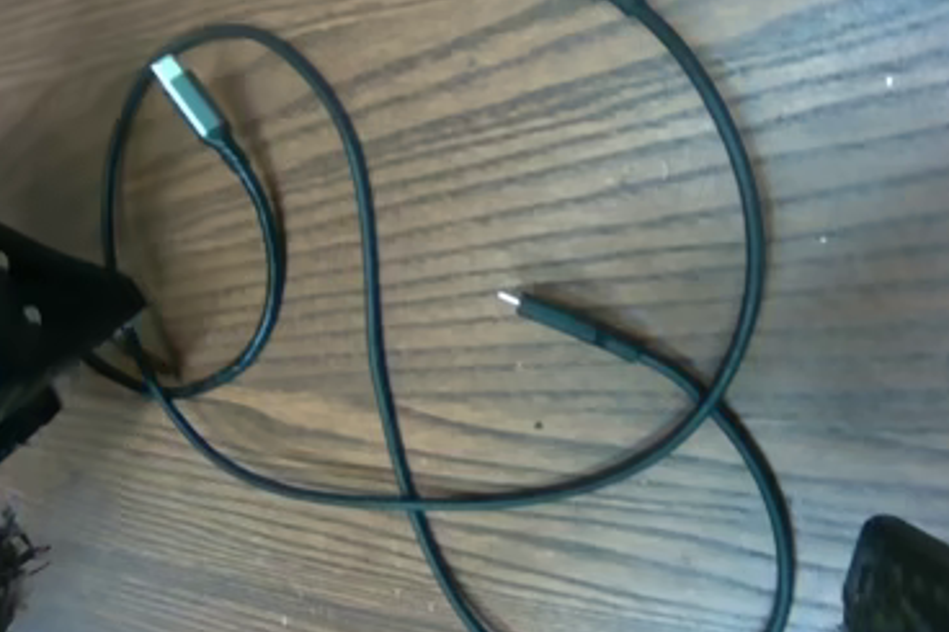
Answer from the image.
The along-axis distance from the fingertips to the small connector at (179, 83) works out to 22 cm.
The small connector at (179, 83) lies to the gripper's left.
